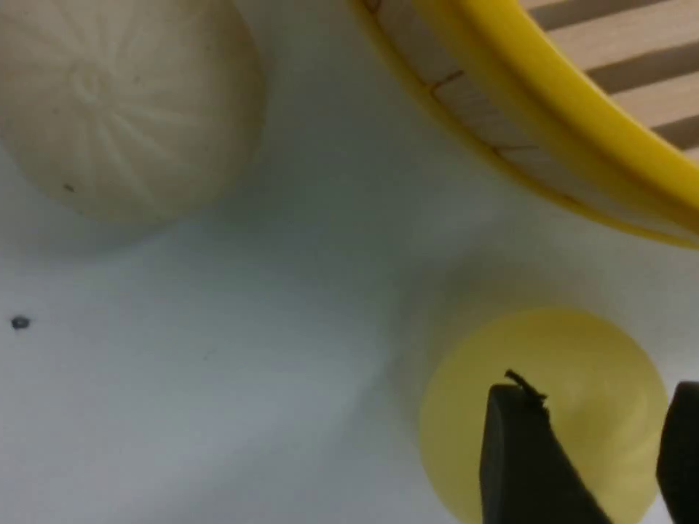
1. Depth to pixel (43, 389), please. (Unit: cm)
15.7 centimeters.
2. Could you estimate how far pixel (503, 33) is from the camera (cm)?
Roughly 9.0 centimeters.
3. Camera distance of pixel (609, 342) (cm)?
I'd estimate 15.3 centimeters.
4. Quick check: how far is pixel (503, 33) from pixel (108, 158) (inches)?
Somewhere around 2.8 inches.
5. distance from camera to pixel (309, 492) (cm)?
Looks like 16.6 centimeters.
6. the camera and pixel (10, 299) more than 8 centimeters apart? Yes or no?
Yes.
